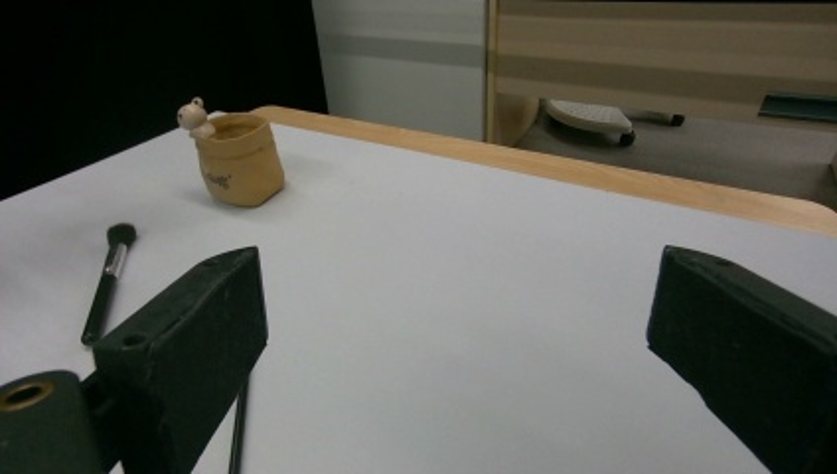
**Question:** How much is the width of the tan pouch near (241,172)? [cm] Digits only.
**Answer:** 7.6

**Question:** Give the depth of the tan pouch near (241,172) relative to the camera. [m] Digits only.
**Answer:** 0.421

